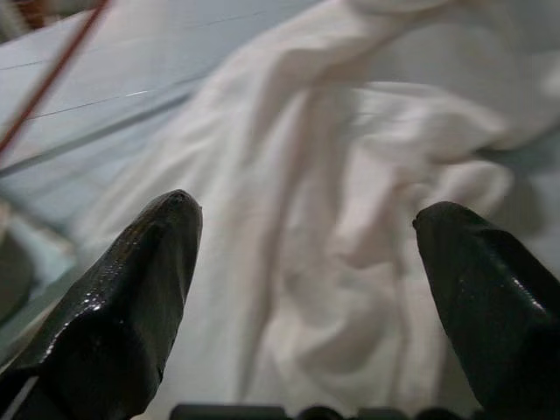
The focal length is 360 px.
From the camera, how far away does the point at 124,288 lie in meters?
0.062

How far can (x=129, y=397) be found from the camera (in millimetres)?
66

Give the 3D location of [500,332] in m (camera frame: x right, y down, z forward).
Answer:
(0.042, 0.024, 0.068)

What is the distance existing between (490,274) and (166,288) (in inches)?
2.59

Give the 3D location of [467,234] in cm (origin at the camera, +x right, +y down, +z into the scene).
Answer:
(4.2, 0.6, 8.0)

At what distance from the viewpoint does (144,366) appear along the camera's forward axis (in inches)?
2.63

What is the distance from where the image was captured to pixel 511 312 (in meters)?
0.065

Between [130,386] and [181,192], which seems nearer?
[130,386]

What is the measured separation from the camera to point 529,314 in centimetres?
6.1

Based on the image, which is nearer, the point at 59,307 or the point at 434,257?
the point at 59,307

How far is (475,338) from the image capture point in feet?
0.245

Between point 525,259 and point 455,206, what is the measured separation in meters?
0.029

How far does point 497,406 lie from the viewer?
0.227ft

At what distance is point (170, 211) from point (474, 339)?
0.240 feet

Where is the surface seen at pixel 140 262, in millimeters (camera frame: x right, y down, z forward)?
(-26, 11, 67)

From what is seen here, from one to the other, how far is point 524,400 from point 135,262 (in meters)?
0.076

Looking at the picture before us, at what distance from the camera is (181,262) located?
8.5 centimetres

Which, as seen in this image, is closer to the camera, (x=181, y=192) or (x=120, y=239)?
(x=120, y=239)

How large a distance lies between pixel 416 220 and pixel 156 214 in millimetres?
74

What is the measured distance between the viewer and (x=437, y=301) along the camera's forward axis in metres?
0.091

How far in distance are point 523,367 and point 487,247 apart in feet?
0.073
